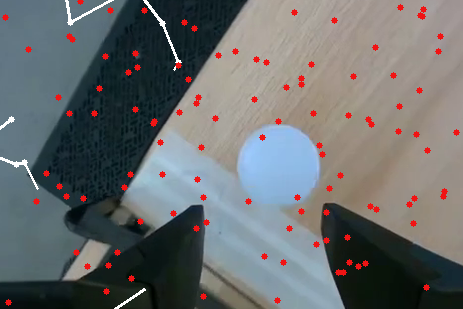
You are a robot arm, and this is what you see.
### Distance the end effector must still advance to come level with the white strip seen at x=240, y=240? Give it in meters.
Roughly 0.050 metres.

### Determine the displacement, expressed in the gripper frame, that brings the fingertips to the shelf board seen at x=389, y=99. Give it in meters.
Right by 0.065 metres, up by 0.031 metres and forward by 0.059 metres.

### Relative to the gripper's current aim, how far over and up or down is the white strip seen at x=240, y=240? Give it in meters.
Left by 0.006 metres and down by 0.042 metres.

